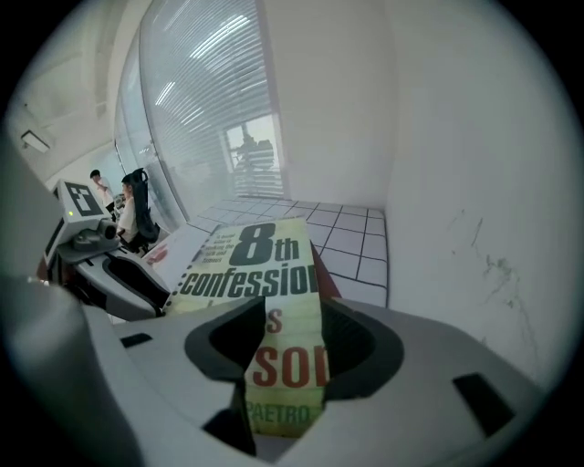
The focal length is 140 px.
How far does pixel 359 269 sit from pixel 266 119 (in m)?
0.435

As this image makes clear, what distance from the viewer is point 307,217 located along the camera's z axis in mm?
338

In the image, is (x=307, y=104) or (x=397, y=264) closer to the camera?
(x=397, y=264)

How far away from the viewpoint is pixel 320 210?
356mm

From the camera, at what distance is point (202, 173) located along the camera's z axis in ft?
1.953

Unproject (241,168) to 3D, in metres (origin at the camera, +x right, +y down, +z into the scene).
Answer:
(-0.185, -0.235, 0.467)

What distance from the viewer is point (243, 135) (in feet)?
1.259

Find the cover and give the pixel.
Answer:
(255, 264)

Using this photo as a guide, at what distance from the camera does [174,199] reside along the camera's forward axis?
0.931m

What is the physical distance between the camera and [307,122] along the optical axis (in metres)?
0.278

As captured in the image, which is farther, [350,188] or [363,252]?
[350,188]

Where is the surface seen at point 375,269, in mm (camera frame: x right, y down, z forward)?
(133, 60, 195)

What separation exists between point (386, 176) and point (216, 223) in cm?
47.6

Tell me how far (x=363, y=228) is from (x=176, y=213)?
1.539 meters

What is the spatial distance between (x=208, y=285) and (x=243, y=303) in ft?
0.211

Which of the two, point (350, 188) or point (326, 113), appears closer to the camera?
point (326, 113)

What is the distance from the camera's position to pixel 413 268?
0.116m

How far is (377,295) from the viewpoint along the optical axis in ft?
0.533
